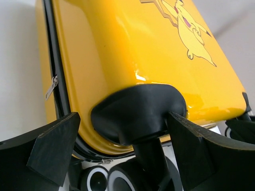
(1) Relative to the gripper, how far over to the left or right is the black wheel mount at (137, 111)?
Solution: Right by 1.4 centimeters.
